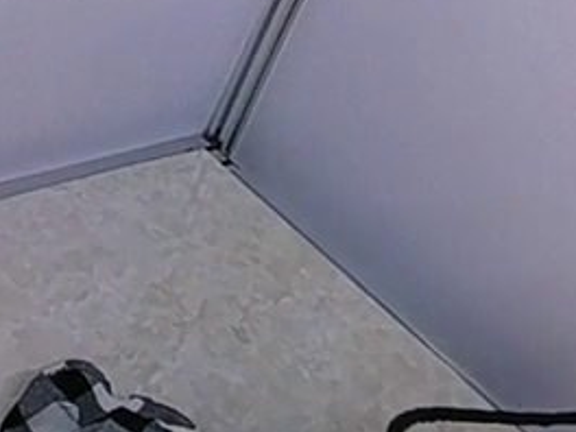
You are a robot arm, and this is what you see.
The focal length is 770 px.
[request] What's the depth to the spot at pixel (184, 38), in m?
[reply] About 0.789 metres
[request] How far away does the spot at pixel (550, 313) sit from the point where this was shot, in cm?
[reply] About 75.9 centimetres
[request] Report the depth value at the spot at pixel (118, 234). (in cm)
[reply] About 71.0 centimetres
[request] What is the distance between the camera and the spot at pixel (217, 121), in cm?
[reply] About 93.9 centimetres
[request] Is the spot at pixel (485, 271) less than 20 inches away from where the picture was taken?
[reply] No
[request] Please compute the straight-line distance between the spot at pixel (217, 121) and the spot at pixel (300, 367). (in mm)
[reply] About 382 millimetres
